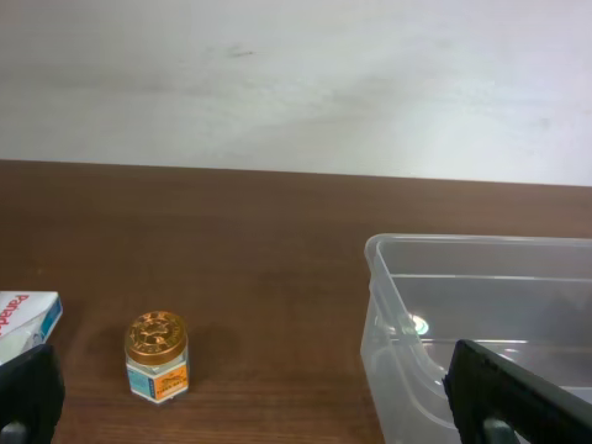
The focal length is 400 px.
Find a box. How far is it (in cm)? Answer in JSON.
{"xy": [12, 327], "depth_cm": 28.2}
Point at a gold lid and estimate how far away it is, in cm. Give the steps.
Position in the image: (157, 331)
Opposite edges: (126, 338), (186, 338)
Size in the image = 186 - 126 = 60 px
Real size ≈ 3.9 cm
Depth = focal length × real size / size in the image = 400 × 3.9 / 60 = 26.0 cm
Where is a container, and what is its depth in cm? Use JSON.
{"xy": [546, 297], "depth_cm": 30.8}
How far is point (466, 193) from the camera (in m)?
0.595
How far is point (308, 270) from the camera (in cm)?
41.1
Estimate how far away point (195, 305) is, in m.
0.359
